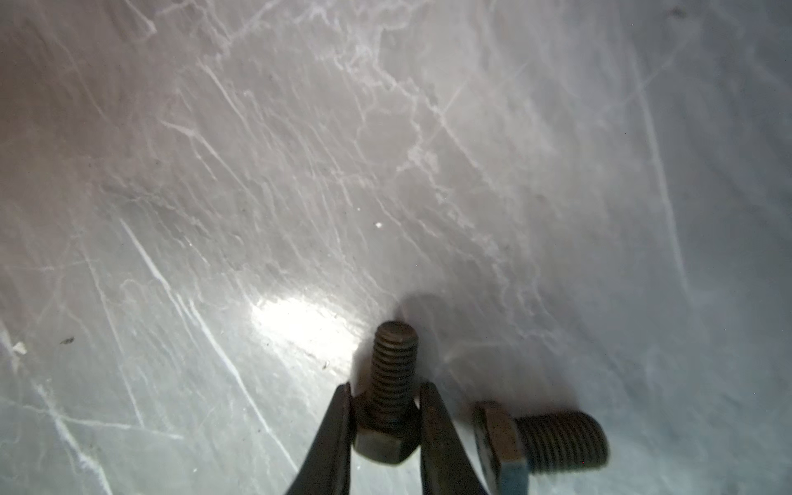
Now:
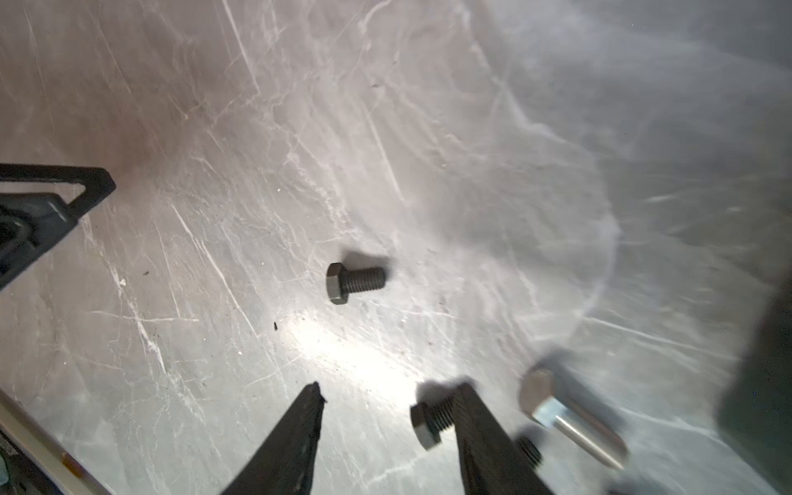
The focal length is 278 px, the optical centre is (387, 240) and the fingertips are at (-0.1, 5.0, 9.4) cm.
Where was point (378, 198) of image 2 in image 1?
[628, 278]
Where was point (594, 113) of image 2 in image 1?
out of view
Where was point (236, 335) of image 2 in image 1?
[261, 476]
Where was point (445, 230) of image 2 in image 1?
[776, 367]
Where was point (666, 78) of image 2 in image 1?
out of view
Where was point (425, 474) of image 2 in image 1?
out of view
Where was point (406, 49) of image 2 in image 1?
out of view
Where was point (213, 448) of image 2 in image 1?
out of view
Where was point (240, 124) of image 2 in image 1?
[291, 63]
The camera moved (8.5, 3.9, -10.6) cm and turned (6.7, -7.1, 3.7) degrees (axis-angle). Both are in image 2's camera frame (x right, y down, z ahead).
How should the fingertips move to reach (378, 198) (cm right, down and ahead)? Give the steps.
In image 1: (628, 278)
Lens distortion: small
Without the rotation = (628, 278) rotated by (-6.7, 7.1, -3.7) degrees = (706, 300)
Parallax in x = 706 - 378 = 328 px
Pixels from centre = 706 - 387 = 319 px
Depth = (focal length × move right - pixels from centre × move ahead) / parallax = (278 × 8.5 - 319 × (-10.6)) / 328 = (2363 - (-3381.4)) / 328 = 5744.4 / 328 = 17.5 cm
Right of the camera = (x - centre x) × depth / focal length = (378 - 387) × 17.5 / 278 = -0.6 cm
Down from the camera = (y - centre y) × depth / focal length = (198 - 240) × 17.5 / 278 = -2.6 cm
Offset = (right, down, depth) - fingertips = (-0.6, -2.6, 17.5) - (-0.1, 5.0, 9.4) = (-0.5, -7.6, 8.1) cm
Would the fingertips close on that exact spot? no
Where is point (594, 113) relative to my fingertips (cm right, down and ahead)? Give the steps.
In image 1: out of view, so can't triangulate
Depth ≈ 14.0 cm
Right of the camera ≈ 10.5 cm
Down from the camera ≈ -6.0 cm
Offset = (right, down, depth) - fingertips = (10.5, -6.0, 14.0) - (-0.1, 5.0, 9.4) = (10.6, -11.0, 4.6) cm
Would the fingertips close on that exact spot? no
